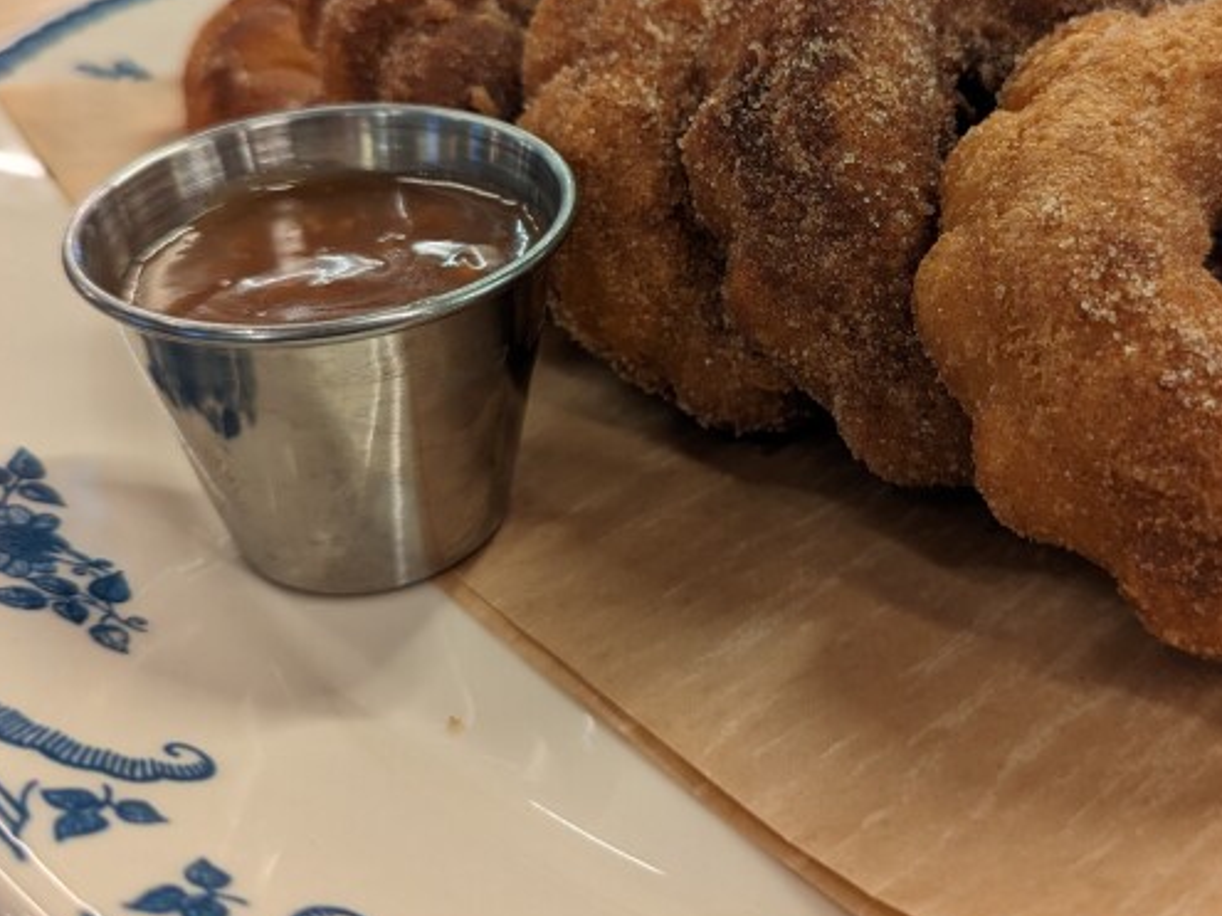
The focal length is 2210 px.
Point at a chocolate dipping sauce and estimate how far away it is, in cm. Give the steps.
Position in the image: (327, 248)
Edges: (124, 282), (534, 223)
Apparent size = √((534 − 124)² + (282 − 223)²) = 414 px
True size ≈ 5.2 cm
Depth = focal length × true size / apparent size = 2210 × 5.2 / 414 = 27.8 cm
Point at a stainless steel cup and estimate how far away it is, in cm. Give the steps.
Position in the image: (346, 386)
Edges: (262, 119), (415, 578)
Apparent size = √((415 − 262)² + (578 − 119)²) = 484 px
True size ≈ 5.7 cm
Depth = focal length × true size / apparent size = 2210 × 5.7 / 484 = 26.0 cm
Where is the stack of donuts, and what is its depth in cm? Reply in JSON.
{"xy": [1038, 233], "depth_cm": 24.2}
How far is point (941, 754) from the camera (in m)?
0.243
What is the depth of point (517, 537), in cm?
27.6
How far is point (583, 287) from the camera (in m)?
0.290
